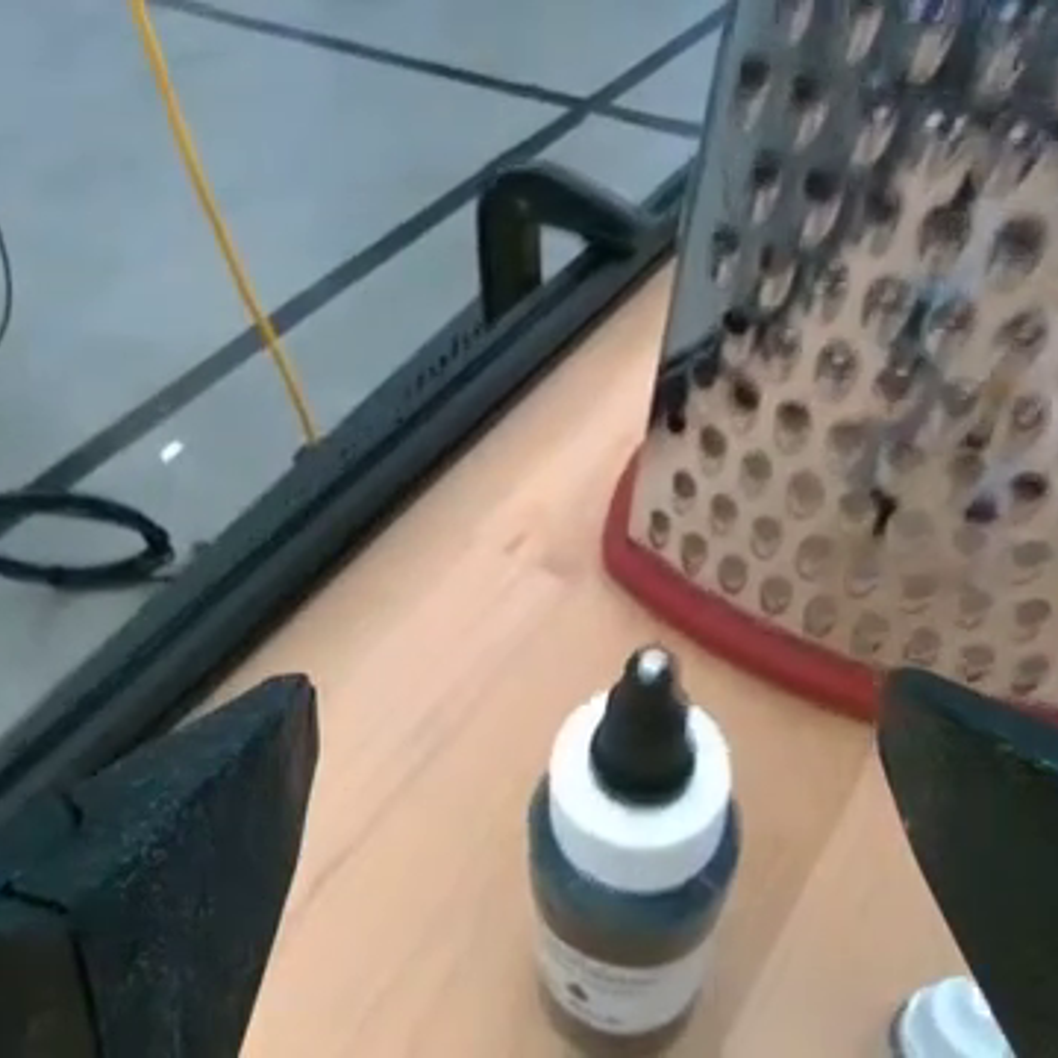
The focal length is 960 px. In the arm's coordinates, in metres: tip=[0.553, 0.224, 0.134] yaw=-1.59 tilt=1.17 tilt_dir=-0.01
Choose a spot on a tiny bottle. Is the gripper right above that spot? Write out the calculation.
Tiny bottle: at (630, 806)
Spot straight below the gripper: (583, 902)
Error right in the picture ≈ 0.007 m
Error up in the picture ≈ 0.007 m
Picture right, in the arm's axes = (cos(yaw), sin(yaw)) = (cos(-1.59), sin(-1.59)) = (-0.019, -1.000)
Picture up, in the arm's axes = (-sin(yaw), cos(yaw)) = (1.000, -0.019)
Move = error right * picture right + error up * picture up = 0.007 * (-0.019, -1.000) + 0.007 * (1.000, -0.019) = (0.007, -0.007) m
New position = tip + move = (0.553, 0.224) + (0.007, -0.007) = (0.560, 0.217) m
Length of the move = sqrt(0.007^2 + (-0.007)^2) = 0.010 m
Lined up (within 0.02 m)? 0.010 < 0.02, so yes
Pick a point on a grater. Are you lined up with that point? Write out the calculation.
Grater: at (1030, 192)
Spot straight below the gripper: (583, 902)
Error right in the picture ≈ 0.082 m
Error up in the picture ≈ 0.094 m
Picture right, in the arm's axes = (cos(yaw), sin(yaw)) = (cos(-1.59), sin(-1.59)) = (-0.019, -1.000)
Picture up, in the arm's axes = (-sin(yaw), cos(yaw)) = (1.000, -0.019)
Move = error right * picture right + error up * picture up = 0.082 * (-0.019, -1.000) + 0.094 * (1.000, -0.019) = (0.092, -0.084) m
New position = tip + move = (0.553, 0.224) + (0.092, -0.084) = (0.645, 0.140) m
Length of the move = sqrt(0.092^2 + (-0.084)^2) = 0.125 m
Lined up (within 0.02 m)? 0.125 >= 0.02, so no
